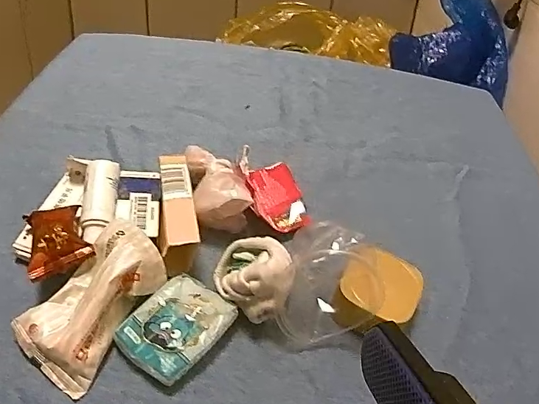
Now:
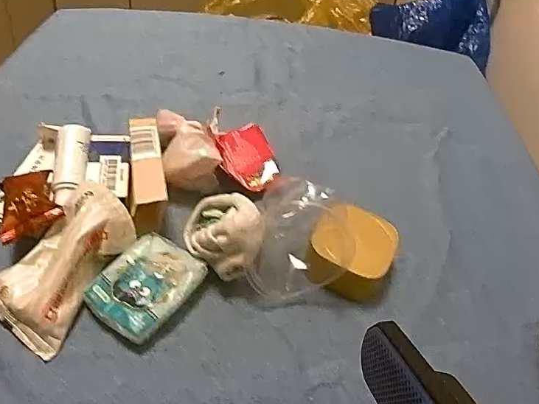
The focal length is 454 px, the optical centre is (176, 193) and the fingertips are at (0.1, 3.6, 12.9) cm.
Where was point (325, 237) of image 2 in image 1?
[353, 282]
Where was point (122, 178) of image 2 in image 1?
[153, 217]
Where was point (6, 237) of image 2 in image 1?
[35, 274]
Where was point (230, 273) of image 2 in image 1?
[260, 316]
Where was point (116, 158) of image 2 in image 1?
[146, 196]
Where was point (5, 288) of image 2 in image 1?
[34, 326]
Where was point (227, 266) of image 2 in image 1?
[258, 310]
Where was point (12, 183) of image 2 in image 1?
[41, 218]
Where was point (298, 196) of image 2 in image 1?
[328, 241]
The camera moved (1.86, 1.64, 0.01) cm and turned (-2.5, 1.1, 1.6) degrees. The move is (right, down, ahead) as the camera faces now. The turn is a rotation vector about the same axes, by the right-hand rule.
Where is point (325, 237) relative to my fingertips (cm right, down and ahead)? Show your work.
Match in image 1: (353, 282)
Lens distortion: too large to triangulate
Depth ~ 32.5 cm
Right of the camera ~ 11.1 cm
Down from the camera ~ 3.3 cm
From the fingertips = (right, down, depth) - fingertips = (11.1, 3.3, 32.5) - (0.1, 3.6, 12.9) = (11.0, -0.3, 19.6) cm
Between the fingers? no
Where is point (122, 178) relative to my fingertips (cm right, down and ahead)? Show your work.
Match in image 1: (153, 217)
Lens distortion: small
With the camera's turn undone = (153, 217) rotated by (2.5, -1.1, -1.6) degrees = (145, 198)
Disparity in x = 145 - 122 = 23 px
Pixels from centre = 145 - 176 = -31 px
Depth = (focal length * move right - pixels from centre * move ahead) / disparity = (454 * 1.86 - (-31) * 0.01) / 23 = (844.44 - (-0.31)) / 23 = 844.75 / 23 = 36.7 cm
Right of the camera = (x - centre x) * depth / focal length = (122 - 176) * 36.7 / 454 = -4.4 cm
Down from the camera = (y - centre y) * depth / focal length = (178 - 193) * 36.7 / 454 = -1.2 cm
From the fingertips = (right, down, depth) - fingertips = (-4.4, -1.2, 36.7) - (0.1, 3.6, 12.9) = (-4.5, -4.8, 23.8) cm
Between the fingers? no
